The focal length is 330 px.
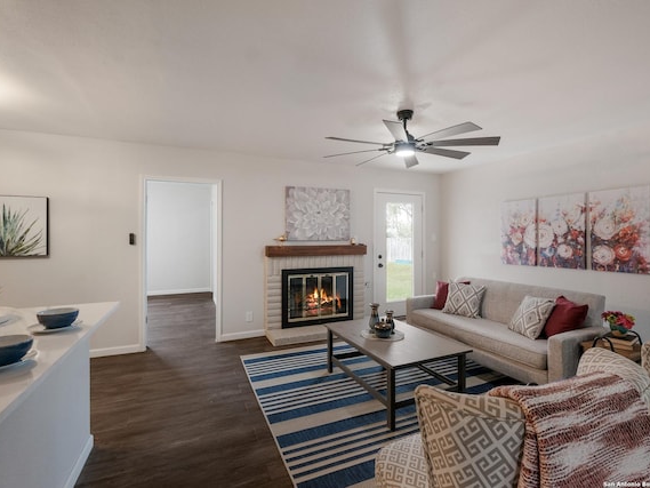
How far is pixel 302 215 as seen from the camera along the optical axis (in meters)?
4.63

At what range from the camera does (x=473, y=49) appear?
1876 millimetres

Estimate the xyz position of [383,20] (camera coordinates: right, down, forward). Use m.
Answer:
(0.30, -1.14, 1.64)

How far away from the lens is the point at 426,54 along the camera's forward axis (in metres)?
1.93

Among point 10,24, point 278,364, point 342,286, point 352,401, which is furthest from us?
point 342,286

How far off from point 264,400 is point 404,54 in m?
2.72

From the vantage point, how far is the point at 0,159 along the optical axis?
11.3 feet

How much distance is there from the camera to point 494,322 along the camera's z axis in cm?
351

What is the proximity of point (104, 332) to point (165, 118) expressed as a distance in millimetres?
2493

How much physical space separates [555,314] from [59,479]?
366 cm

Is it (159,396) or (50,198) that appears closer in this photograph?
(159,396)

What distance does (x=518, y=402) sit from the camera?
82 cm

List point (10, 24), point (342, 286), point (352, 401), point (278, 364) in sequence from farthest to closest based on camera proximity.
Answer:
point (342, 286), point (278, 364), point (352, 401), point (10, 24)

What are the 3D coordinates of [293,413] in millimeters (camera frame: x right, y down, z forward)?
(-240, 1291, 2496)

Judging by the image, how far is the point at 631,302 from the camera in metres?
3.14

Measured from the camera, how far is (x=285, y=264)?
4.42 meters

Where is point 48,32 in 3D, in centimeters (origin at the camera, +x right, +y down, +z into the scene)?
(-149, -114, 181)

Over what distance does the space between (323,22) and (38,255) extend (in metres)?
3.77

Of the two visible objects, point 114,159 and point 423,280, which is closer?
point 114,159

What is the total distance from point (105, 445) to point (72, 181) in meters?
2.82

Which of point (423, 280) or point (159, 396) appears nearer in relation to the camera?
point (159, 396)

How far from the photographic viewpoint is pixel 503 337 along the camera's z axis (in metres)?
2.96

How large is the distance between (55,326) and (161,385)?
66.4 inches
